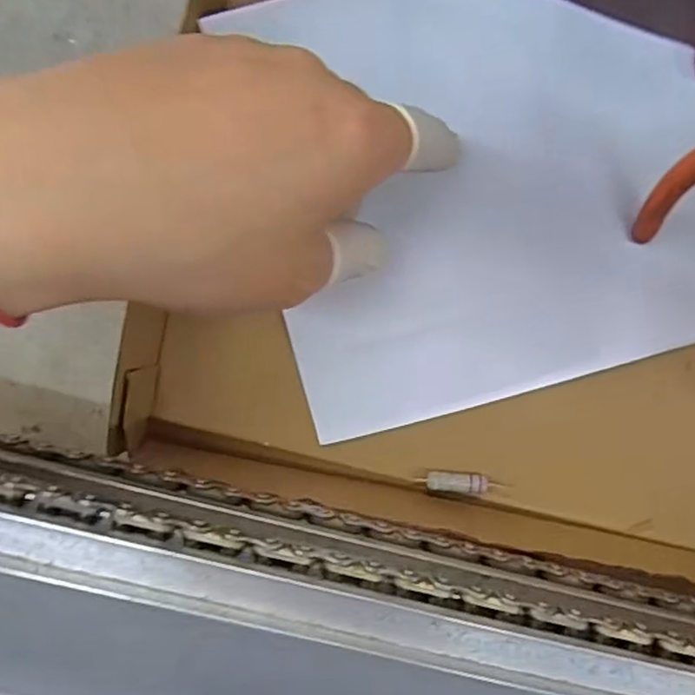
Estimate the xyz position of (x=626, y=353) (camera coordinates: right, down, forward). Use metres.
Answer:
(0.113, 0.002, 0.269)

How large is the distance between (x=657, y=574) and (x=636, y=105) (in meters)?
0.179

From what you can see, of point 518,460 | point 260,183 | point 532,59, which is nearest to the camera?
point 260,183

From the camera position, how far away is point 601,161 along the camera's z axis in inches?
10.08

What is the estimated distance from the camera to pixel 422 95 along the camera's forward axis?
0.240 metres

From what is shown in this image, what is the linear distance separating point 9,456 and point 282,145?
118 mm

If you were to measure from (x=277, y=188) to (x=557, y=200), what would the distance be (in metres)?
0.145

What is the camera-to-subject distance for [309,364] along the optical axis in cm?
26.5

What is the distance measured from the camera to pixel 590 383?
0.272 meters

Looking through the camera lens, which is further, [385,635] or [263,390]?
[263,390]

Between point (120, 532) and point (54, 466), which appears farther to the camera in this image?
point (54, 466)

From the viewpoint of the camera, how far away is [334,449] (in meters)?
0.272

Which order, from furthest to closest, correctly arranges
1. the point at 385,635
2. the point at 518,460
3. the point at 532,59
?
the point at 518,460 > the point at 532,59 > the point at 385,635

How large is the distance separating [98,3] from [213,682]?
0.232 metres

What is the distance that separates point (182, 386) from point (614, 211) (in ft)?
0.599

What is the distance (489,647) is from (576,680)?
2.4 centimetres

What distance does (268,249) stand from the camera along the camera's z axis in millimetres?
155

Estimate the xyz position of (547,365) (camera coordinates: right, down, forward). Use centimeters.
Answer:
(8.0, 0.7, 26.8)

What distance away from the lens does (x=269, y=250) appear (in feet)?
0.511

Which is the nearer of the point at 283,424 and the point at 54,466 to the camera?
the point at 54,466

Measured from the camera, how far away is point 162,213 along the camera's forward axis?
135 mm

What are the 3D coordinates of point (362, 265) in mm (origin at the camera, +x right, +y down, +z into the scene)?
(5, -26, 214)

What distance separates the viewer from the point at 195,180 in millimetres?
139
